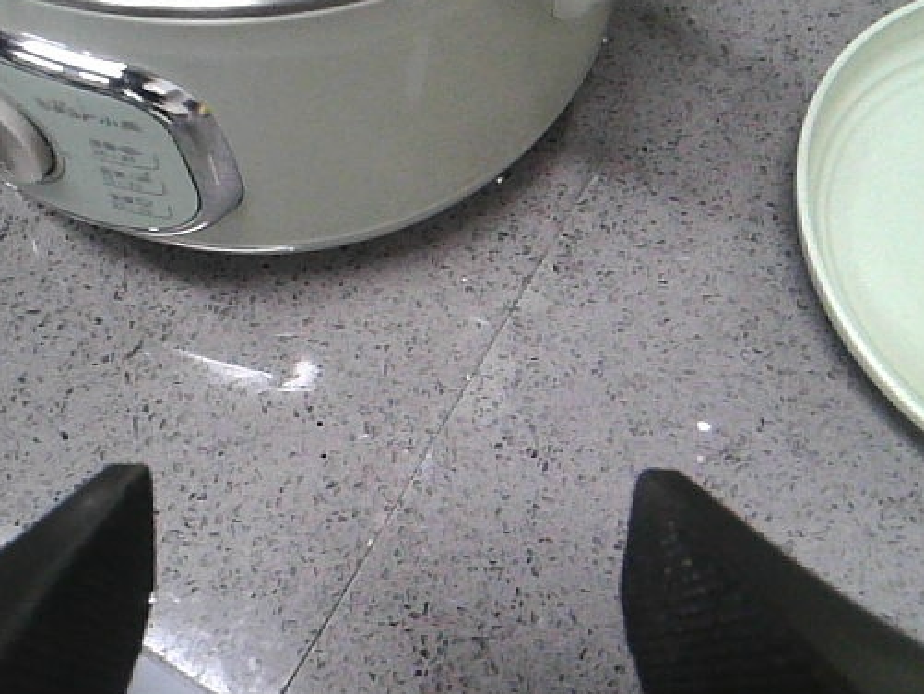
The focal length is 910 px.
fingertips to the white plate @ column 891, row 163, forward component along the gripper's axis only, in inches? 9.1
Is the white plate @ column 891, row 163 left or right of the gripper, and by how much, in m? 0.182 to the right
